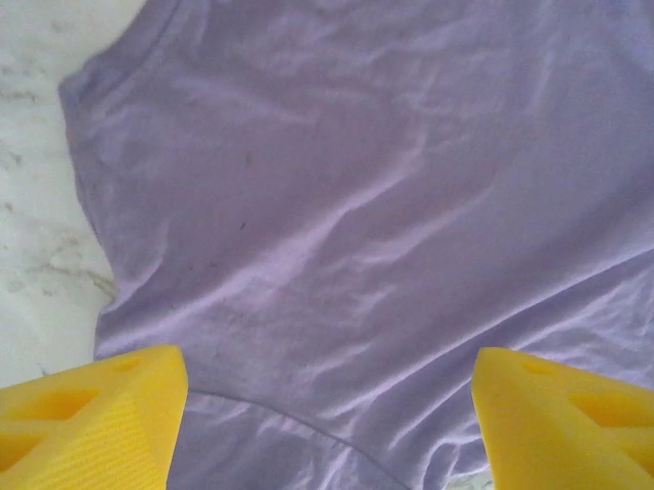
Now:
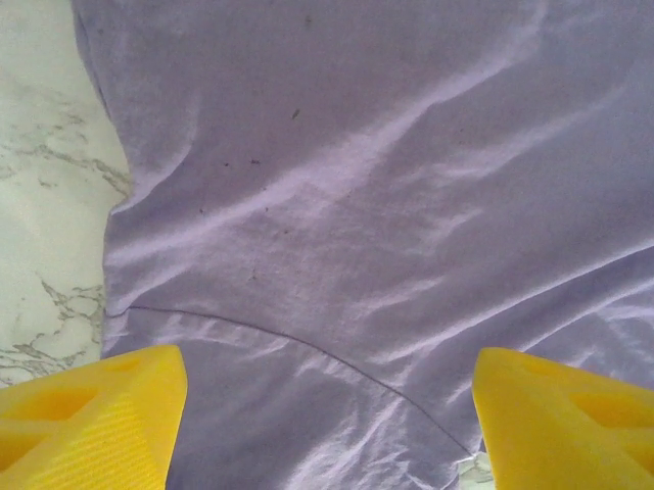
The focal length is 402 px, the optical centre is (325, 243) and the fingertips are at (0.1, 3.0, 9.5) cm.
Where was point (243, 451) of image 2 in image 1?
out of view
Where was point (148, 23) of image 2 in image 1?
[129, 173]
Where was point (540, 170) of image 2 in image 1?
[439, 252]
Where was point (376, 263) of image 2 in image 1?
[316, 335]
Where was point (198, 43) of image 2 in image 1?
[166, 183]
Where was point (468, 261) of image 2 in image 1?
[391, 328]
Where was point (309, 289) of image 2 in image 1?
[263, 360]
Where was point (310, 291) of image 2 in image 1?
[264, 362]
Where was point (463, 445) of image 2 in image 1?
[407, 486]
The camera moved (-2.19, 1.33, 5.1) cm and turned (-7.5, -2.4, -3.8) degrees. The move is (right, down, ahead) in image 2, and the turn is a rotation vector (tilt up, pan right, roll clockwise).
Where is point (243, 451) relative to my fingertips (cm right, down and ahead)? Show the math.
In image 1: out of view, so can't triangulate
Depth by eye ≈ 20.4 cm
Right of the camera = (x − centre x) × depth / focal length = (243 − 325) × 20.4 / 402 = -4.2 cm
Down from the camera = (y − centre y) × depth / focal length = (451 − 243) × 20.4 / 402 = 10.6 cm
Offset = (right, down, depth) − fingertips = (-4.2, 10.6, 20.4) − (0.1, 3.0, 9.5) = (-4.3, 7.6, 10.9) cm
If I closed now, would that point be between the fingertips? no
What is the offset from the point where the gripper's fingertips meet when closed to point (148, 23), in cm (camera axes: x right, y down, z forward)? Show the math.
In image 1: (129, 173)
Lens distortion: small
With the camera's turn undone = (129, 173) rotated by (7.5, 2.4, 3.8) degrees = (150, 106)
Shift in y = 106 − 23 = 83 px
Pixels from centre = 106 − 243 = -137 px
Depth = (focal length × move down − pixels from centre × move ahead) / shift = (402 × 1.33 − (-137) × 5.1) / 83 = (534.66 − (-698.7)) / 83 = 1233.36 / 83 = 14.9 cm
Right of the camera = (x − centre x) × depth / focal length = (148 − 325) × 14.9 / 402 = -6.6 cm
Down from the camera = (y − centre y) × depth / focal length = (23 − 243) × 14.9 / 402 = -8.2 cm
Offset = (right, down, depth) − fingertips = (-6.6, -8.2, 14.9) − (0.1, 3.0, 9.5) = (-6.7, -11.2, 5.4) cm
If I closed now, would that point be between the fingertips? no
